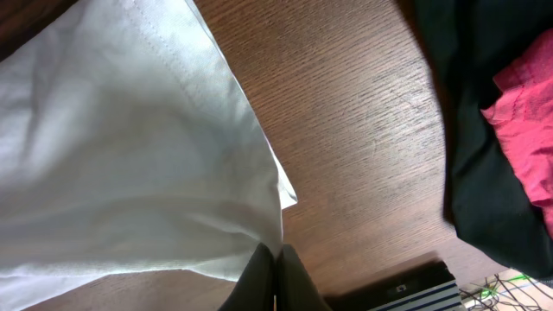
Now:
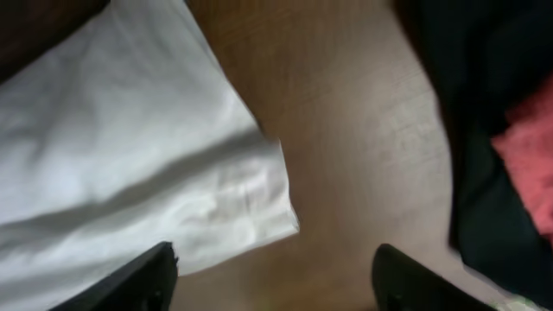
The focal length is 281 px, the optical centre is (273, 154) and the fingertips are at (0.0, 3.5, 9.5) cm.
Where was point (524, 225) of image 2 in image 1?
[516, 194]
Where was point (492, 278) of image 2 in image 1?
[485, 252]
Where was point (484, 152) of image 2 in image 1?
[475, 122]
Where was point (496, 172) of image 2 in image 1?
[487, 143]
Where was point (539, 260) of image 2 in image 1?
[531, 230]
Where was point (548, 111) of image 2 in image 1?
[535, 74]
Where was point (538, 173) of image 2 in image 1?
[529, 139]
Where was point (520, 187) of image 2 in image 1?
[511, 155]
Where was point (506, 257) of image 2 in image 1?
[499, 228]
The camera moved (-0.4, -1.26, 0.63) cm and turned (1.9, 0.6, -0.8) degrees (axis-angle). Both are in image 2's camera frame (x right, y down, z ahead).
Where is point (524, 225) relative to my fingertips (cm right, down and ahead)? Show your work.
In image 1: (516, 194)
Lens distortion: small
With the camera's turn undone = (516, 194) rotated by (-1.9, -0.6, 0.8) degrees = (512, 207)
Parallax in y = 207 - 225 = -18 px
Pixels from centre = 207 - 154 = 53 px
Depth = (focal length · move down - pixels from centre · move ahead) / parallax = (281 · (-1.26) - 53 · 0.63) / (-18) = (-354.06 - 33.39) / (-18) = -387.45 / (-18) = 21.5 cm
Right of the camera ≈ 19.4 cm
Down from the camera ≈ 5.4 cm
From the fingertips = (right, down, depth) - fingertips = (19.4, 5.4, 21.5) - (0.0, 3.5, 9.5) = (19.4, 1.9, 12.0) cm
Between the fingers? no
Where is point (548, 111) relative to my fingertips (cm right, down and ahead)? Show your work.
In image 1: (535, 74)
Lens distortion: small
With the camera's turn undone = (535, 74) rotated by (-1.9, -0.6, 0.8) degrees = (528, 88)
Parallax in y = 88 - 111 = -23 px
Pixels from centre = 88 - 154 = -66 px
Depth = (focal length · move down - pixels from centre · move ahead) / parallax = (281 · (-1.26) - (-66) · 0.63) / (-23) = (-354.06 - (-41.58)) / (-23) = -312.48 / (-23) = 13.6 cm
Right of the camera = (x - centre x) · depth / focal length = (548 - 273) · 13.6 / 281 = 13.3 cm
Down from the camera = (y - centre y) · depth / focal length = (111 - 154) · 13.6 / 281 = -2.1 cm
From the fingertips = (right, down, depth) - fingertips = (13.3, -2.1, 13.6) - (0.0, 3.5, 9.5) = (13.3, -5.6, 4.1) cm
Between the fingers? no
